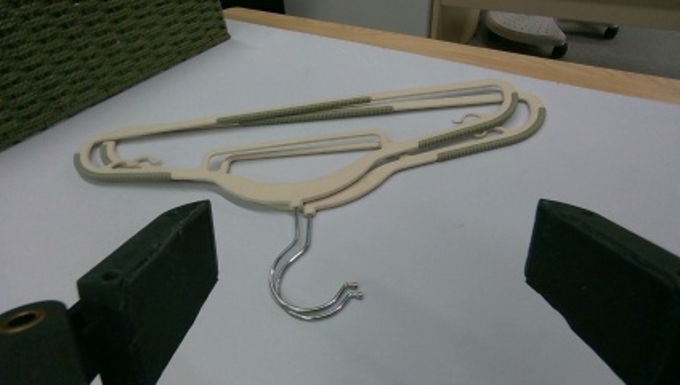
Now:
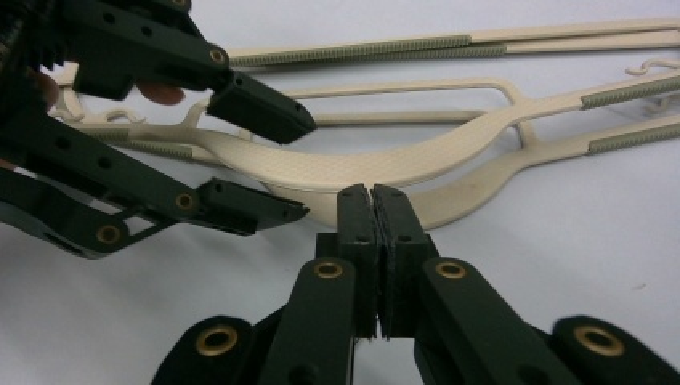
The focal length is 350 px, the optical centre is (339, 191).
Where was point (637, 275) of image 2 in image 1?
[459, 219]
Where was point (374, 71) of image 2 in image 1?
[312, 126]
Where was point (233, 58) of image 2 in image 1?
[221, 123]
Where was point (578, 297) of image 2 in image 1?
[423, 233]
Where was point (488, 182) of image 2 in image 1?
[375, 178]
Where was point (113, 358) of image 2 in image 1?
hidden
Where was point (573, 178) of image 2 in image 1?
[428, 174]
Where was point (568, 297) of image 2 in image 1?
[417, 234]
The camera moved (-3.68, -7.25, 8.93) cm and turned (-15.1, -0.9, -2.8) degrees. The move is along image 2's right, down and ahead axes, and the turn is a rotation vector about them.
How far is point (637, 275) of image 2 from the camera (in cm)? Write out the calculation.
In image 1: (459, 219)
Lens distortion: small
With the camera's turn undone = (459, 219) rotated by (15.1, 0.9, 2.8) degrees = (467, 132)
Shift in x = 467 - 637 = -170 px
Pixels from centre = 467 - 339 = 128 px
Depth = (focal length × move right - pixels from centre × move ahead) / shift = (350 × (-3.68) - 128 × 8.93) / (-170) = (-1288 - 1143.04) / (-170) = -2431.04 / (-170) = 14.3 cm
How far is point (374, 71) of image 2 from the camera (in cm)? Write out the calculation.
In image 1: (312, 126)
Lens distortion: small
With the camera's turn undone = (312, 126) rotated by (15.1, 0.9, 2.8) degrees = (321, 22)
Shift in x = 321 - 374 = -53 px
Pixels from centre = 321 - 339 = -18 px
Depth = (focal length × move right - pixels from centre × move ahead) / shift = (350 × (-3.68) - (-18) × 8.93) / (-53) = (-1288 - (-160.74)) / (-53) = -1127.26 / (-53) = 21.3 cm
